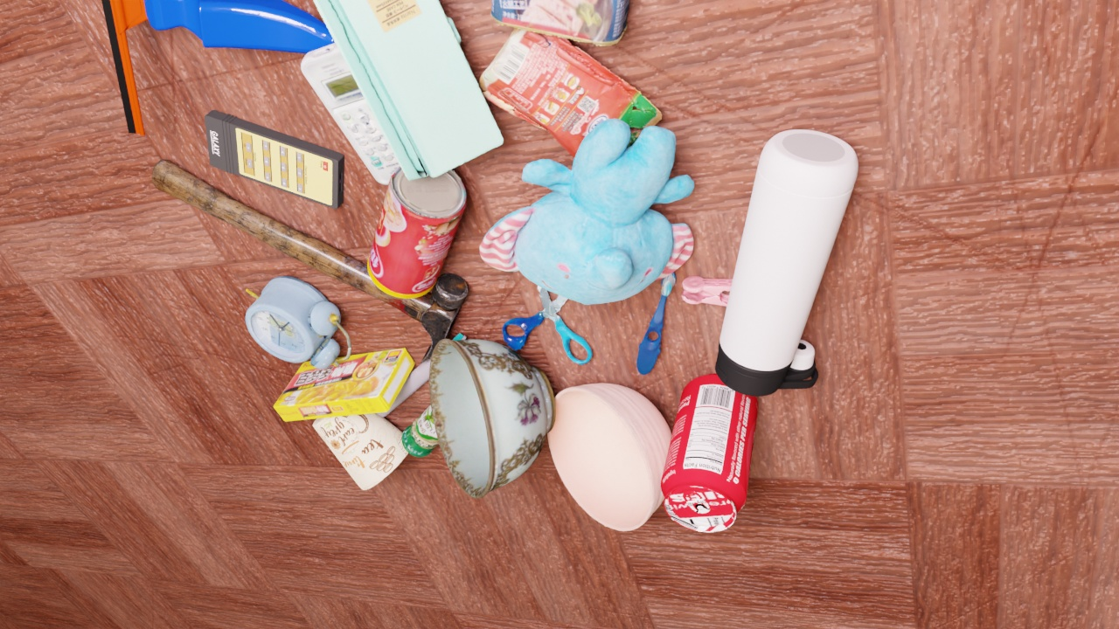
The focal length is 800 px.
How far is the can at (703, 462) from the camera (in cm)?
73.8
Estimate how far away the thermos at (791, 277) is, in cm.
64.2
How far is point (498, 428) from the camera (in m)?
0.765
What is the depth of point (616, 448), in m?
0.768
